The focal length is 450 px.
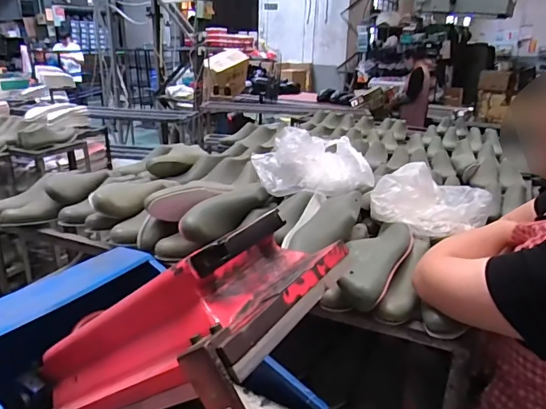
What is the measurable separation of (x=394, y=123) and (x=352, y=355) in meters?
1.658

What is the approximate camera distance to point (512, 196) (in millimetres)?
1456

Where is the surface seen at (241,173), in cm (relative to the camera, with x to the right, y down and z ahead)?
(-9.5, -9.5, 138.3)

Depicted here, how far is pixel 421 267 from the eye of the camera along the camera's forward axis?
30.62 inches

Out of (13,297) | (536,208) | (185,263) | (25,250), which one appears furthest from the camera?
(25,250)

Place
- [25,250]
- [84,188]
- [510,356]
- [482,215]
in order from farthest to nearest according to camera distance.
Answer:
1. [25,250]
2. [84,188]
3. [482,215]
4. [510,356]

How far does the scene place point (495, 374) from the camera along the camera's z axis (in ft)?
2.592

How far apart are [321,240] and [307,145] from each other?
9.99 inches

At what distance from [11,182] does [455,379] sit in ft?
6.045

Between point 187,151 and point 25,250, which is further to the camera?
point 25,250

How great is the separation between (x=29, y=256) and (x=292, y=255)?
1.806 metres

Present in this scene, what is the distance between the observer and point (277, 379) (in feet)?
2.830

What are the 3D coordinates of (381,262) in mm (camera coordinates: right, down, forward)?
(200, 107, 821)

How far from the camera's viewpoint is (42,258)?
6.769 ft

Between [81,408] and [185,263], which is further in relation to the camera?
[81,408]

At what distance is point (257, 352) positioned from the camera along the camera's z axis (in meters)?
0.448

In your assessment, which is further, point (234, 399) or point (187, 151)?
point (187, 151)

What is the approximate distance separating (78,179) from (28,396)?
586mm

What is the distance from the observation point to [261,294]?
53.3 cm

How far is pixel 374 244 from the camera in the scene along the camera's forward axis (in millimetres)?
862

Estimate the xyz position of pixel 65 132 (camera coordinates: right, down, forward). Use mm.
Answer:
(-957, -335, 2100)

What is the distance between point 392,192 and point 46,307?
0.704 meters

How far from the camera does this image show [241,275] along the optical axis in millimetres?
558
